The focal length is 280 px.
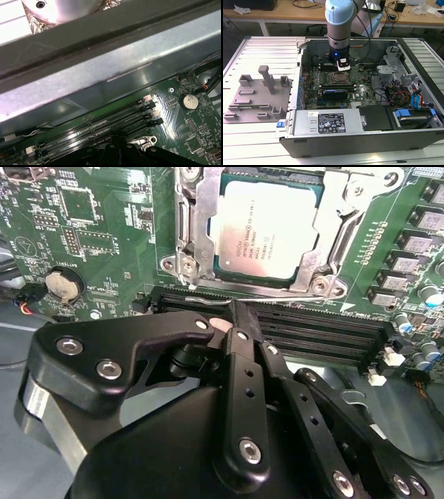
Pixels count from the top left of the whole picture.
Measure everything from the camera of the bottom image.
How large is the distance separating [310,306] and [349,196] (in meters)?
0.06

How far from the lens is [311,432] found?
7.8cm

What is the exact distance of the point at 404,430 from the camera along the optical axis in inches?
6.56

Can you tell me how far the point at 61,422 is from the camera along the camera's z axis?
6.5 centimetres

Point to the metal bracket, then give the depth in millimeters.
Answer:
(191, 229), 133 millimeters

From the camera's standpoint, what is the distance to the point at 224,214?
4.90 inches

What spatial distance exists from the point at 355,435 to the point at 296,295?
85 millimetres

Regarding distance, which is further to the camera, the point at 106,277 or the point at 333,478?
the point at 106,277

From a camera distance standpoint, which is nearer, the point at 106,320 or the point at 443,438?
the point at 106,320

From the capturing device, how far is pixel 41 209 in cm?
14.2

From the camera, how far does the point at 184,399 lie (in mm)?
79

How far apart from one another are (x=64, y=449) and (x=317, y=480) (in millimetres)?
61

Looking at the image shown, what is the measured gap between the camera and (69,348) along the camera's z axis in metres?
0.07

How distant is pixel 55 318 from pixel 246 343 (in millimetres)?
153

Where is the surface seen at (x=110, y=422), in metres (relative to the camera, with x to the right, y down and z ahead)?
(-0.028, 0.023, 0.068)

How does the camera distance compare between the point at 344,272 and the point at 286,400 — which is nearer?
the point at 286,400

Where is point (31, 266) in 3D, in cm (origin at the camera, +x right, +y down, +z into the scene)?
(-11.8, -4.0, 16.9)

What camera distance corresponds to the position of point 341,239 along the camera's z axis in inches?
4.92
